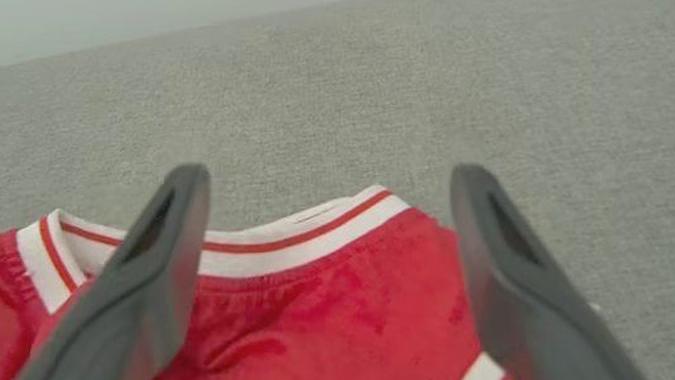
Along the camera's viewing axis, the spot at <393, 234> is 23.8 centimetres out.
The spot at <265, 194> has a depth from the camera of 29.9 centimetres.
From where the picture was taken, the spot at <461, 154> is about 29.4 centimetres away.
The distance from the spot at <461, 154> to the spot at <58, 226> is 18.3 centimetres.
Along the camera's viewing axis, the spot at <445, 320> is 21.9 centimetres out.
